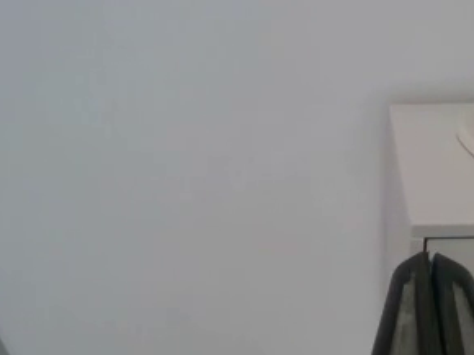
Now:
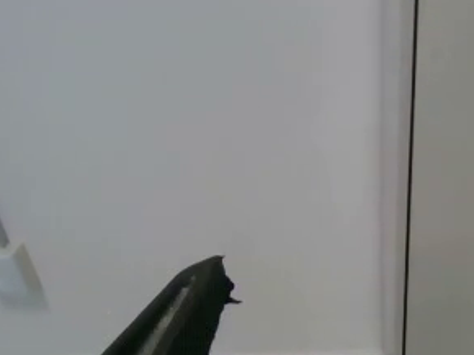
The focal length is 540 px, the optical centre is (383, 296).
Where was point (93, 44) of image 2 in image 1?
[113, 247]
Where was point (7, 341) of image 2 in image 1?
out of view
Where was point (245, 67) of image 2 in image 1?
[256, 263]
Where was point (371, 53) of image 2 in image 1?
[376, 251]
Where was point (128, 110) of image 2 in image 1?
[145, 297]
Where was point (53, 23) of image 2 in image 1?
[75, 232]
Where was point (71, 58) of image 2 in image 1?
[91, 258]
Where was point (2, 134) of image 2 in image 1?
[26, 318]
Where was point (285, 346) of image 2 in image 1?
out of view
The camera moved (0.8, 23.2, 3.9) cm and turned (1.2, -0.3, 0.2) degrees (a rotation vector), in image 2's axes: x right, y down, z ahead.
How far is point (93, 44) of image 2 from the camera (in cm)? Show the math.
In image 1: (113, 247)
Lens distortion: small
With the camera's turn undone = (113, 247) rotated by (-1.2, 0.3, -0.2) degrees = (117, 259)
Shift in y = 259 - 44 = 215 px
Pixels from centre = 259 - 296 = -37 px
Depth = (focal length * move down - pixels from centre * move ahead) / shift = (540 * 23.2 - (-37) * 3.9) / 215 = (12528 - (-144.3)) / 215 = 12672.3 / 215 = 58.9 cm
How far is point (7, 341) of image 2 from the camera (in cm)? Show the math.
In image 1: out of view, so can't triangulate
Estimated depth ≈ 79.0 cm
